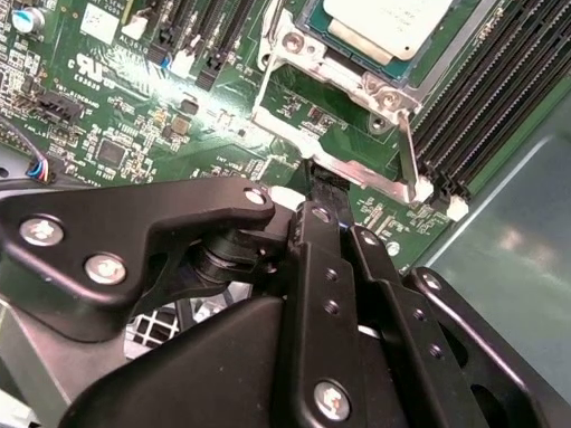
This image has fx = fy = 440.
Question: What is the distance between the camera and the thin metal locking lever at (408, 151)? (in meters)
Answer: Around 0.193 meters.

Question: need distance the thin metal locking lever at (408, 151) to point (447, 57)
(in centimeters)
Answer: Around 4.1 centimeters.

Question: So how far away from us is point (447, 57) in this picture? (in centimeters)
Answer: Around 18.1 centimeters.

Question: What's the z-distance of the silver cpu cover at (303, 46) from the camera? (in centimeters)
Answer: Around 17.6 centimeters.

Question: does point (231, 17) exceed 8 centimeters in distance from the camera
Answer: Yes.

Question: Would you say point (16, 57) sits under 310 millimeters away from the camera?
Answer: Yes.

